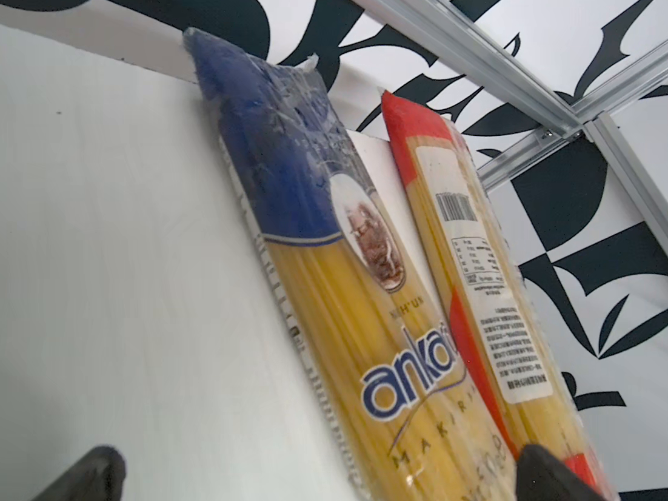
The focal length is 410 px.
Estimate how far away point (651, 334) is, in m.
0.552
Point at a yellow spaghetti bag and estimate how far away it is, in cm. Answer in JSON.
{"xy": [429, 460], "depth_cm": 14.2}
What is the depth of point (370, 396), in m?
0.145
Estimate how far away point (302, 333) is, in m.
0.156
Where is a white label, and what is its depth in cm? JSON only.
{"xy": [510, 347], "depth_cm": 22.3}
